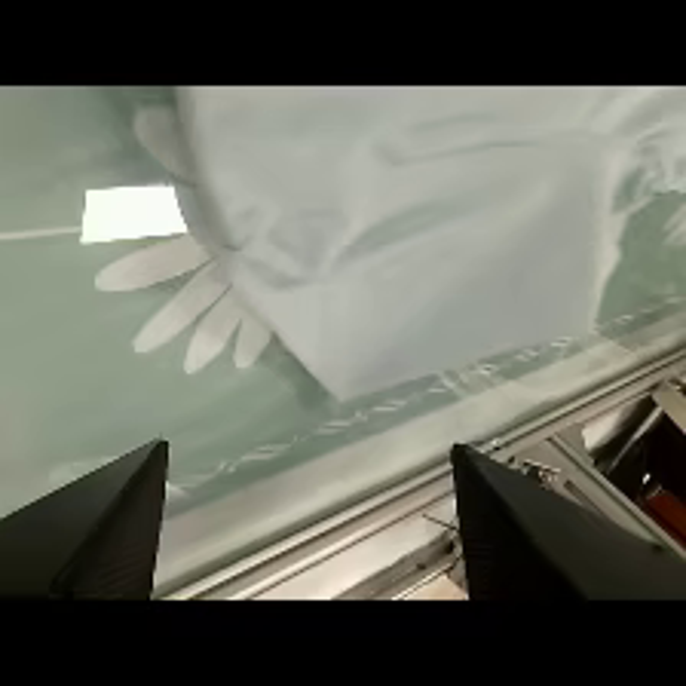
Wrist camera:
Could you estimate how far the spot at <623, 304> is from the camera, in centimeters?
about 44.8 centimeters

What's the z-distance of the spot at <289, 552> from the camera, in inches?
about 13.9 inches

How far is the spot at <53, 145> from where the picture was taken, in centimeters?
about 15.6 centimeters

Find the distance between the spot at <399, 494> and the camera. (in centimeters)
about 40.5 centimeters

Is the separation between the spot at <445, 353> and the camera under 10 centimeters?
no

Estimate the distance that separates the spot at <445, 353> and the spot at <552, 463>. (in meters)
about 0.168 meters

